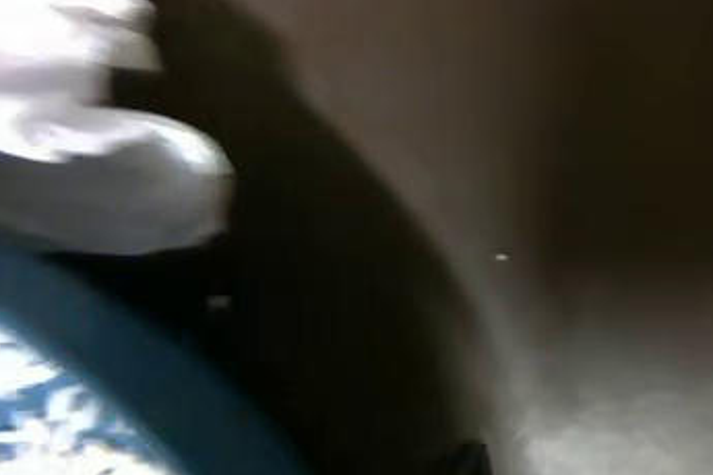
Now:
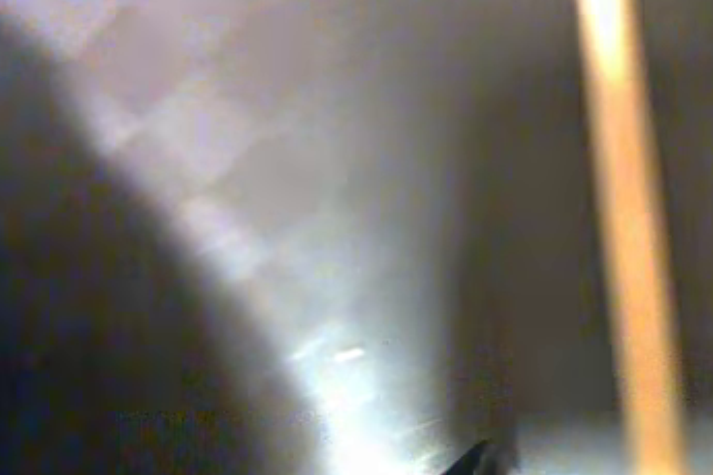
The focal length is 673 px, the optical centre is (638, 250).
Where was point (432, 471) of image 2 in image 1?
[569, 357]
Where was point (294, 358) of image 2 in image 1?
[455, 267]
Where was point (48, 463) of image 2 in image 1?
[267, 359]
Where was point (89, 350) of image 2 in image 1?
[295, 266]
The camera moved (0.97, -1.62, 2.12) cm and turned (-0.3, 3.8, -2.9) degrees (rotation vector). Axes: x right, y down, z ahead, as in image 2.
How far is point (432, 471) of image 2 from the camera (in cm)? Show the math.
In image 1: (569, 357)
Lens distortion: small
Without the rotation = (569, 357) rotated by (0.3, -3.8, 2.9) degrees = (518, 350)
Shift in y = 350 - 471 = -121 px
Pixels from centre = 350 - 250 = 100 px
Depth = (focal length · move down - pixels from centre · move ahead) / shift = (673 · (-1.62) - 100 · 2.12) / (-121) = (-1090.26 - 212) / (-121) = -1302.26 / (-121) = 10.8 cm
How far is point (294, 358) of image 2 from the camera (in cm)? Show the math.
In image 1: (455, 267)
Lens distortion: small
Without the rotation = (455, 267) rotated by (0.3, -3.8, 2.9) degrees = (406, 253)
Shift in x = 406 - 294 = 112 px
Pixels from centre = 406 - 638 = -232 px
Depth = (focal length · move right - pixels from centre · move ahead) / shift = (673 · 0.97 - (-232) · 2.12) / 112 = (652.81 - (-491.84)) / 112 = 1144.65 / 112 = 10.2 cm
